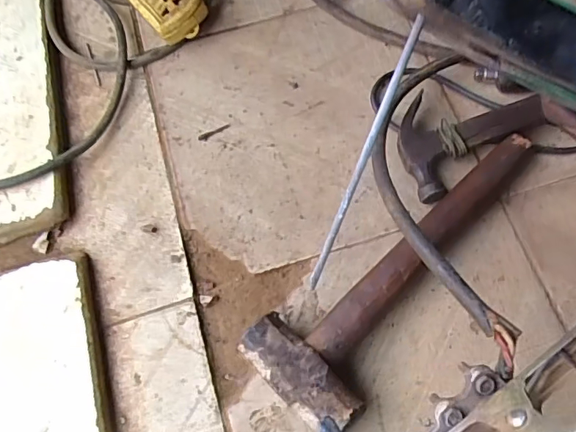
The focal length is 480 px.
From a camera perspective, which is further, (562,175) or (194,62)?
(194,62)

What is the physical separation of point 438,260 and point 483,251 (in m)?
0.129

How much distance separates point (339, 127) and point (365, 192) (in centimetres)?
7.8

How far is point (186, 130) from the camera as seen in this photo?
1.695ft

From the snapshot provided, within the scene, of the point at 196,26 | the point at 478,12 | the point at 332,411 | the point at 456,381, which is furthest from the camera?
the point at 196,26

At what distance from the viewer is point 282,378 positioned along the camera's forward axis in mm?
358

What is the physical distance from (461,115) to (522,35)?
0.315 m

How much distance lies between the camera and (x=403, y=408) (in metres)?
0.380

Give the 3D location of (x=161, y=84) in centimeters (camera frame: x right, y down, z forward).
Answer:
(-13.8, -14.4, 54.5)

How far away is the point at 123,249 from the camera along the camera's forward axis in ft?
1.539

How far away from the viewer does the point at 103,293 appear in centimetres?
45.7

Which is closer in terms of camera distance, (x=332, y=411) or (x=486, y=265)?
(x=332, y=411)

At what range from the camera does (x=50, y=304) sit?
445mm

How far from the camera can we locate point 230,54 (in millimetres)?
556

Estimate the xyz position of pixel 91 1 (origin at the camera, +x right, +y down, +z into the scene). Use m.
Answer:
(-0.238, -0.262, 0.614)

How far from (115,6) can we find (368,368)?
20.31 inches

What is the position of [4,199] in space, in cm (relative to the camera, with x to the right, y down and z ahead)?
(-27.6, -1.5, 49.1)

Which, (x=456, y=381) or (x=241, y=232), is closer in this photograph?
(x=456, y=381)

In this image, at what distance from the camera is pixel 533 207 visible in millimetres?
441

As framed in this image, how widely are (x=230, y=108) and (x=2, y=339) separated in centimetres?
30.7

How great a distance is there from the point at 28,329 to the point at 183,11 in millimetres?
352

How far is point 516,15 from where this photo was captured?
0.643 feet

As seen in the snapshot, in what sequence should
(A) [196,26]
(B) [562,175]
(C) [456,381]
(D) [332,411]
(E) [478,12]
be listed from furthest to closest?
(A) [196,26] → (B) [562,175] → (C) [456,381] → (D) [332,411] → (E) [478,12]
